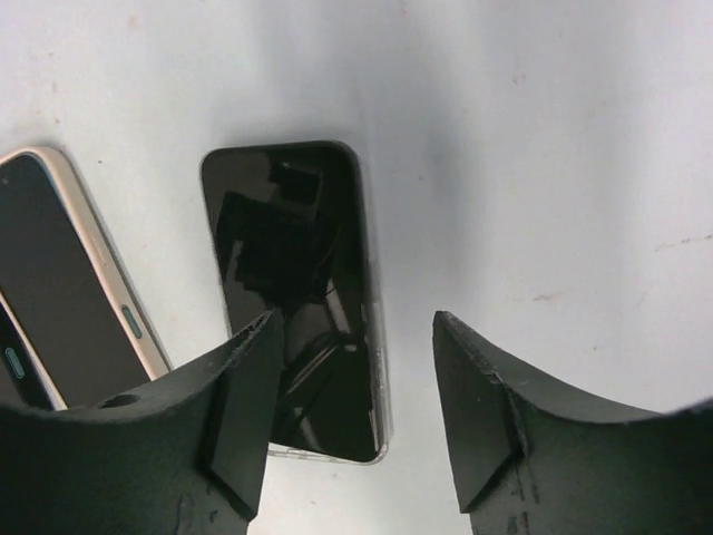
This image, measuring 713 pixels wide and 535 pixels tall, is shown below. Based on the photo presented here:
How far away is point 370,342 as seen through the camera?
190 millimetres

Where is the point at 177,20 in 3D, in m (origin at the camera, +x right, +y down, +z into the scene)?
(-0.079, -0.107, 0.185)

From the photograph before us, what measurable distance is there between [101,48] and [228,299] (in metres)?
0.128

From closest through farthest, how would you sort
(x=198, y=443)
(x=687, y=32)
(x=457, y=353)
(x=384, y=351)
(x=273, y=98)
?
1. (x=198, y=443)
2. (x=457, y=353)
3. (x=687, y=32)
4. (x=273, y=98)
5. (x=384, y=351)

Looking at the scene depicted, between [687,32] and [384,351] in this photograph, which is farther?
[384,351]

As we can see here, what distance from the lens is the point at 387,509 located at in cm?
22.8

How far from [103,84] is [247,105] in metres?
0.075

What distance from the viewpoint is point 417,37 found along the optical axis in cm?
16.5

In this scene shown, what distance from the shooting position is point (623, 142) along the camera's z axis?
0.158 meters

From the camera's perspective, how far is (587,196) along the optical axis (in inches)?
6.53

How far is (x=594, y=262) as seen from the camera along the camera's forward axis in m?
0.171

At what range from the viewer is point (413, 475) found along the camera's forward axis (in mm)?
218

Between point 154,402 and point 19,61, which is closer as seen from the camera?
point 154,402

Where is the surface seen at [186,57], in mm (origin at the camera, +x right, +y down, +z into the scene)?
(-76, -93, 188)

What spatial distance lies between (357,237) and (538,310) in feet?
0.268

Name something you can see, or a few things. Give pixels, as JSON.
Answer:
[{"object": "clear-rimmed phone", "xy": [302, 302]}]

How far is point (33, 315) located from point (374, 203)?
0.200 meters

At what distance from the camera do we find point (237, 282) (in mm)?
199
